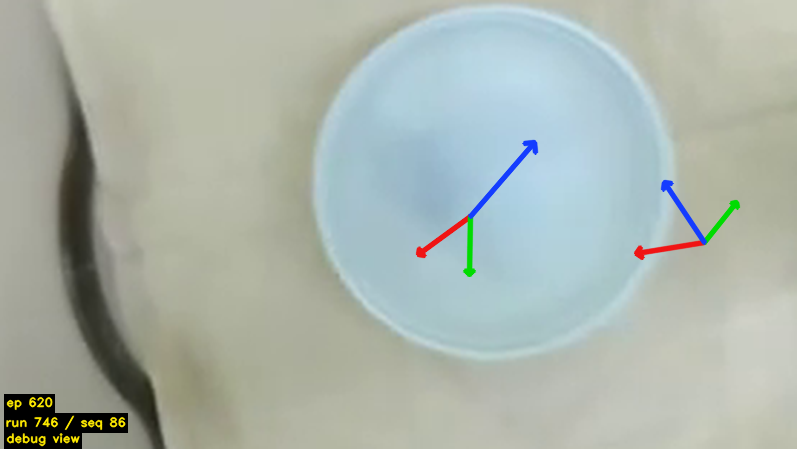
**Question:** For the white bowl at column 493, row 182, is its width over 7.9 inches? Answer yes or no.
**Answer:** No.

